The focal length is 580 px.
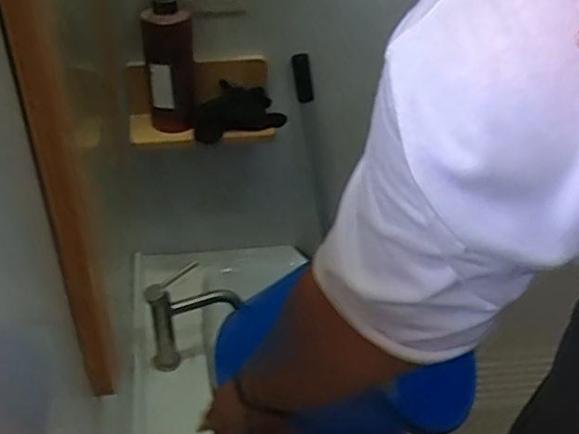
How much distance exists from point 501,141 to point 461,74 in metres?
0.03

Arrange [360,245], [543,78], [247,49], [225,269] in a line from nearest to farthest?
1. [543,78]
2. [360,245]
3. [247,49]
4. [225,269]

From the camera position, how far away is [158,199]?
3.391 feet

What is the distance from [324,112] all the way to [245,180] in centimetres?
21.5

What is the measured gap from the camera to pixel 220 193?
1106mm

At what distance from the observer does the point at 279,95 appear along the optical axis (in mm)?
957

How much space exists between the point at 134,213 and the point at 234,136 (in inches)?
9.95

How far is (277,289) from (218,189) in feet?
0.83

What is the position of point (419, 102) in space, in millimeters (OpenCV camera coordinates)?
(51, -45, 236)

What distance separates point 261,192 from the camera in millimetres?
1157

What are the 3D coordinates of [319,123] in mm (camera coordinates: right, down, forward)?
(51, -160, 1011)

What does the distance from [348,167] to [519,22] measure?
0.88 metres

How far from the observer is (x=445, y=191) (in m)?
0.24

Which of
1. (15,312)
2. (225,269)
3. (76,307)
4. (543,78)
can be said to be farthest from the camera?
(225,269)

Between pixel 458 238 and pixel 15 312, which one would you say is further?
pixel 15 312

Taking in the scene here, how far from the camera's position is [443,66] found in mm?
230

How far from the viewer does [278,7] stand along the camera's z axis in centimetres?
89.8

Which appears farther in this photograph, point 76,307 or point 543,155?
point 76,307

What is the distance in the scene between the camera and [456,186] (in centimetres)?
23.7

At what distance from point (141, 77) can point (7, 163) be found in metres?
0.37

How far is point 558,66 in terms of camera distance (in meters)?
0.20

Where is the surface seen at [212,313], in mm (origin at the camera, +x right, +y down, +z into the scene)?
(-131, 162, 978)
